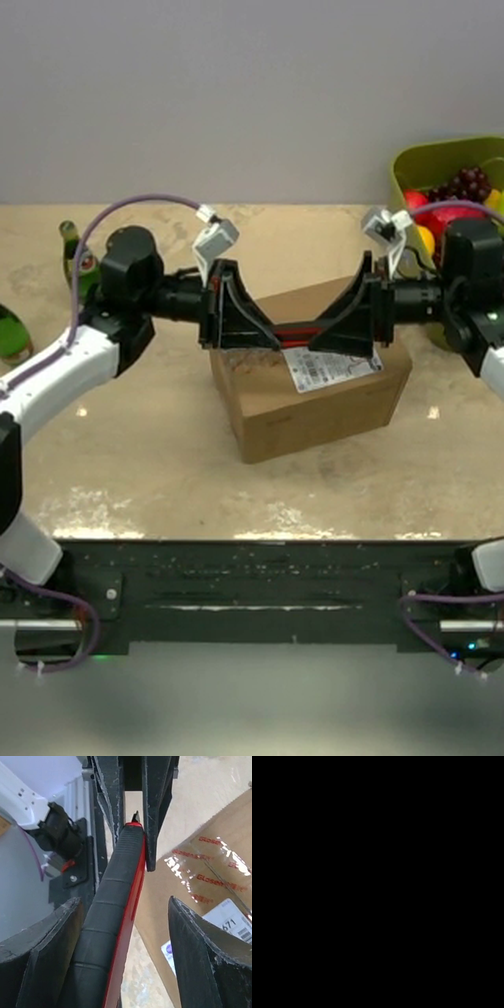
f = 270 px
**Question:** Find: distance between gripper tips and the knife handle seen at (110, 929).
**Answer:** The fingertips are 1.7 in from the knife handle seen at (110, 929).

